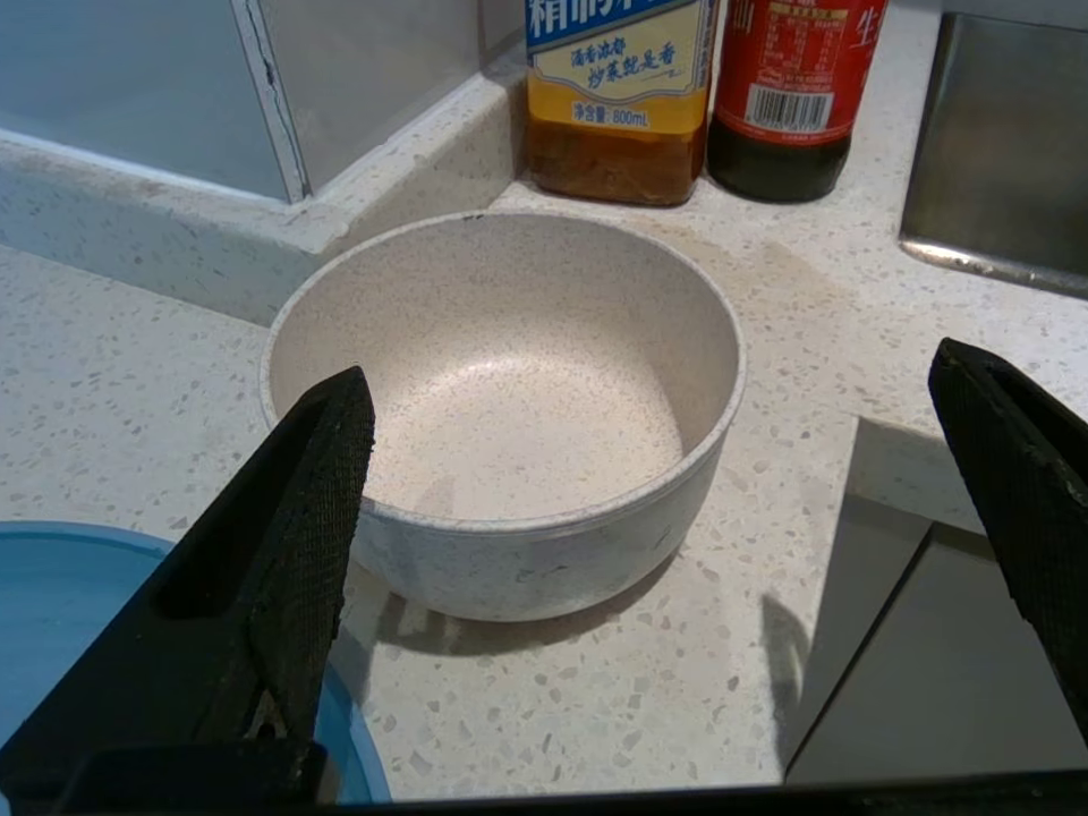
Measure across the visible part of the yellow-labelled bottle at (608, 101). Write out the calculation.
Actual span ≈ 7.6 cm
Opposite edges: (524, 100), (706, 104)
Span in pixels = √((706 - 524)² + (104 - 100)²) = 182 px
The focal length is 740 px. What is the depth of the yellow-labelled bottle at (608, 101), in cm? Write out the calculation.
Depth = focal length · actual span / span in pixels = 740 · 7.6 / 182 = 30.9 cm
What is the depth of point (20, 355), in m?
0.267
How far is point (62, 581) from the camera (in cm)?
18.9
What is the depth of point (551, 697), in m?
0.183
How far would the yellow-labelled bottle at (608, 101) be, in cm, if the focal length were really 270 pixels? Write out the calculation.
Depth = focal length · actual span / span in pixels = 270 · 7.6 / 182 = 11.3 cm
